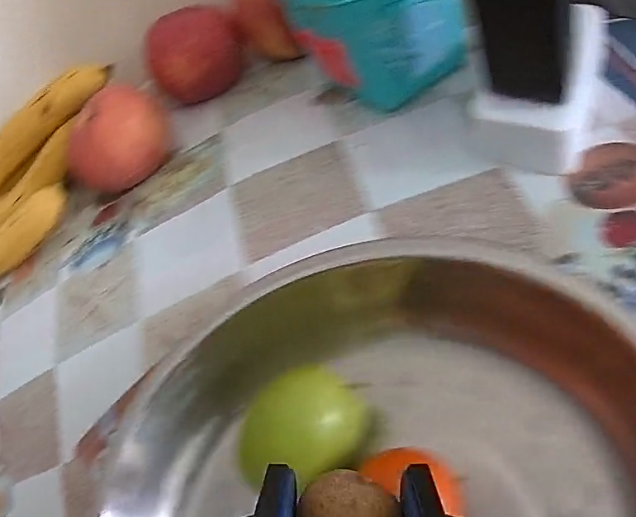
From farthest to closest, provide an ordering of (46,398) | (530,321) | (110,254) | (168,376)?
(110,254) > (46,398) > (168,376) > (530,321)

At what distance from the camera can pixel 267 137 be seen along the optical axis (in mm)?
296

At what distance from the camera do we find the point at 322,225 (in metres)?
0.242

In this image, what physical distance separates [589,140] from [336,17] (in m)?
0.133

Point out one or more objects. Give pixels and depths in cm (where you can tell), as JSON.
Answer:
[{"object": "green fruit", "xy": [304, 427], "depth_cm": 15.4}, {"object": "orange", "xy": [443, 481]}]

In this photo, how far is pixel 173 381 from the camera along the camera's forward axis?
0.617 ft

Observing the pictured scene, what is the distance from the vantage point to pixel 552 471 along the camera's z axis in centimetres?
14.6

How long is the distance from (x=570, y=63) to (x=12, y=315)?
0.359m

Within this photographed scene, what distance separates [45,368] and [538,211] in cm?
27.8

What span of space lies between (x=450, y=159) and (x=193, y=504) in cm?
19.5

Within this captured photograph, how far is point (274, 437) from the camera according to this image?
0.156 m

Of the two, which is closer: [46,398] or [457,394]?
[457,394]

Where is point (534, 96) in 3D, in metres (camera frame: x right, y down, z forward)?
(0.091, -0.073, 0.196)

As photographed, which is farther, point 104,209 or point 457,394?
point 104,209

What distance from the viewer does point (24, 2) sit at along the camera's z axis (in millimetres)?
330

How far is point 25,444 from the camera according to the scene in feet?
0.802

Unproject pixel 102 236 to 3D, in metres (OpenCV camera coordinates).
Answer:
(-0.138, -0.018, 0.308)

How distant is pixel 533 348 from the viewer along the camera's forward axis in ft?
0.537
